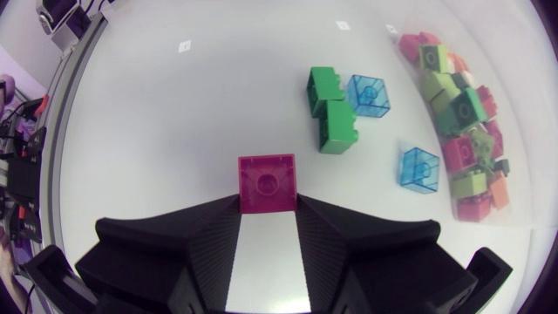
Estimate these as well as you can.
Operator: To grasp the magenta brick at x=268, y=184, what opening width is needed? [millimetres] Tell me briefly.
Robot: A grasp on the magenta brick at x=268, y=184 requires a jaw opening of about 30 millimetres.
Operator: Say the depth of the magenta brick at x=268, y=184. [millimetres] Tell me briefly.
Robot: From where the picture was taken, the magenta brick at x=268, y=184 is about 105 millimetres away.
